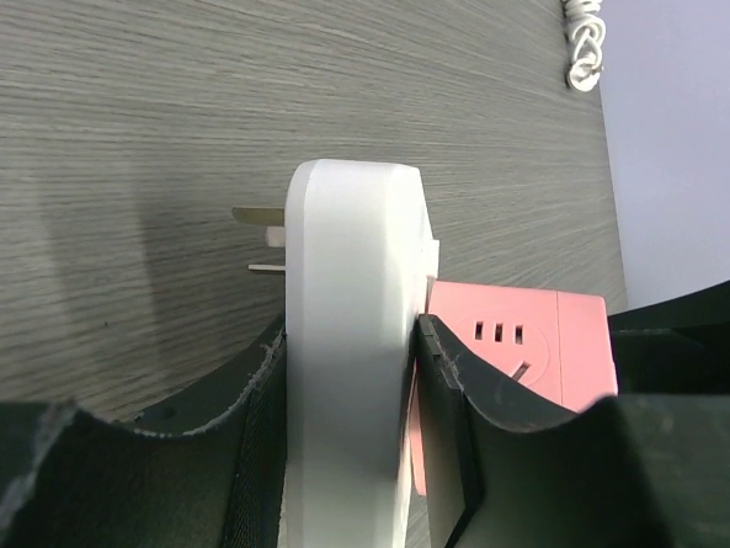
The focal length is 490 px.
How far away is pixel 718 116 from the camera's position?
0.56 m

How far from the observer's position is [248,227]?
0.19 metres

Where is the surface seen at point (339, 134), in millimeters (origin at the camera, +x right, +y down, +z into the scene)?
(-12, -68, 234)

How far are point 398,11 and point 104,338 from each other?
0.787ft

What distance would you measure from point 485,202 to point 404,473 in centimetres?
24.1

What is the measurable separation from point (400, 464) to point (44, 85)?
149 mm

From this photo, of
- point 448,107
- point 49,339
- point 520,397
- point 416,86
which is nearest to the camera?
point 520,397

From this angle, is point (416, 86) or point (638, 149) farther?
point (638, 149)

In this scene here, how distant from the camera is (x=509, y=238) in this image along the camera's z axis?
1.209ft

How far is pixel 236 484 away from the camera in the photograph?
84mm

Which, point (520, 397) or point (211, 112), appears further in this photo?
point (211, 112)

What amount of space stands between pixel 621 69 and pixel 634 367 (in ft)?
1.88

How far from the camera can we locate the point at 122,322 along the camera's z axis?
0.15 m

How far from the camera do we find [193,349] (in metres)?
0.17

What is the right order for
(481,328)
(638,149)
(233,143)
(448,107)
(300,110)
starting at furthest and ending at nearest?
1. (638,149)
2. (448,107)
3. (300,110)
4. (233,143)
5. (481,328)

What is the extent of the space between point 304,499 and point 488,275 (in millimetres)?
236

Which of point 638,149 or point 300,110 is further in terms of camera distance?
point 638,149

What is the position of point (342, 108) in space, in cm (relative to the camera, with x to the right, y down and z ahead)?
(-1.1, -8.1, 23.7)

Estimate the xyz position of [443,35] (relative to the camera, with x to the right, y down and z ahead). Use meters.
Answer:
(0.053, -0.159, 0.318)

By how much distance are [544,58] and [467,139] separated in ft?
0.68

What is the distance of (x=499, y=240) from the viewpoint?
13.99 inches

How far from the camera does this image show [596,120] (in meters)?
0.58

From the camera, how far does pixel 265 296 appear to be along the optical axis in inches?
7.61
